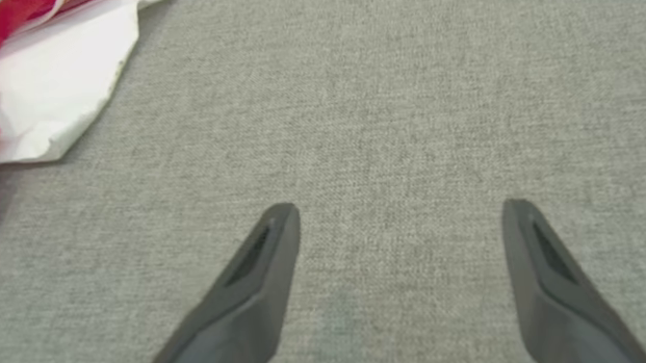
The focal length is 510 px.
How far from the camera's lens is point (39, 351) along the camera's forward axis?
13.9 centimetres

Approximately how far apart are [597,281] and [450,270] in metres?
0.03

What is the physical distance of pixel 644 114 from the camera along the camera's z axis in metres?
0.13

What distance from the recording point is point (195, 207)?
0.507 ft

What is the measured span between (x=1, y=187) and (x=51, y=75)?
5.5 cm

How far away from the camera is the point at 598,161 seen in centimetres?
12.7

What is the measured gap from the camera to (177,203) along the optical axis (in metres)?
0.16

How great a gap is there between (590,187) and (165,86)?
152 mm

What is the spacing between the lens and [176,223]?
0.501 ft

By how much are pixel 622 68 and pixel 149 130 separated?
15.5 centimetres

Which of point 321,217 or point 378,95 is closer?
point 321,217

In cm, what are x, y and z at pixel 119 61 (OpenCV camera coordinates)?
(-8.1, -4.8, 21.4)

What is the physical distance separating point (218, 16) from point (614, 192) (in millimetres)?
176

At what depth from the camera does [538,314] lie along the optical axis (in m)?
0.08

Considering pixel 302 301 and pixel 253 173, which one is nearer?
pixel 302 301

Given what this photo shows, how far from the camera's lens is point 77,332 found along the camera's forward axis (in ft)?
0.46

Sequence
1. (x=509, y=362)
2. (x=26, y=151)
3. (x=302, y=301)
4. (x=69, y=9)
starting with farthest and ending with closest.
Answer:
1. (x=69, y=9)
2. (x=26, y=151)
3. (x=302, y=301)
4. (x=509, y=362)

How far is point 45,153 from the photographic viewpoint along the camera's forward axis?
0.19 metres

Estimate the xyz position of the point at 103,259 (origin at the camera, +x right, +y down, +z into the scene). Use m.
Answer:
(-0.061, 0.022, 0.152)

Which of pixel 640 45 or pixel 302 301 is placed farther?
pixel 640 45

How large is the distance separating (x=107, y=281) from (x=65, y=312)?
0.043 ft

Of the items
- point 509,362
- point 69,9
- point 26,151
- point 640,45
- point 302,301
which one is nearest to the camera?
point 509,362

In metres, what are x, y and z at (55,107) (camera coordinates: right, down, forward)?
(-0.098, -0.027, 0.201)
